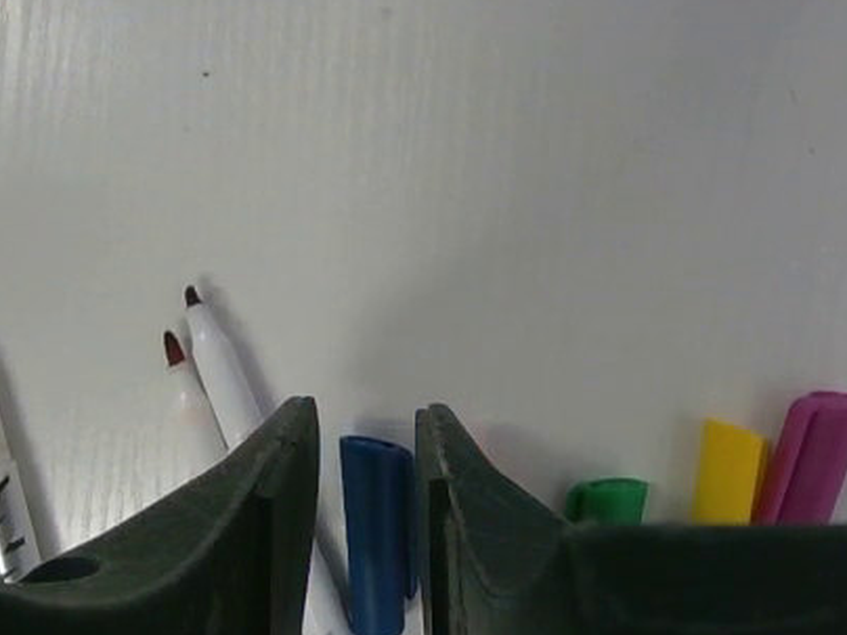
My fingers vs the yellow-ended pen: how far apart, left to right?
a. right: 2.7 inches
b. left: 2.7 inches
a
